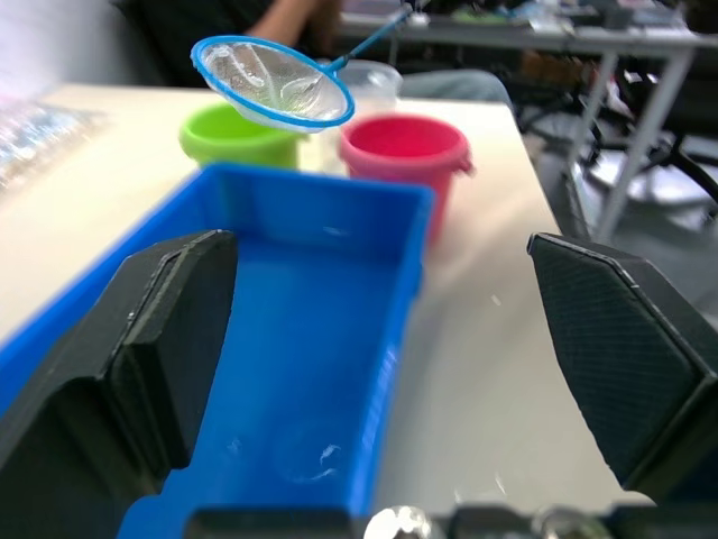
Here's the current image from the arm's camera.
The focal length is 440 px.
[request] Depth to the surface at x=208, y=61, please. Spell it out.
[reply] twelve inches
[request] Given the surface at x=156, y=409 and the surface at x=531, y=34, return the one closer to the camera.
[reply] the surface at x=156, y=409
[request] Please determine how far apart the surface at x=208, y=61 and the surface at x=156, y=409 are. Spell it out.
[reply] twelve inches
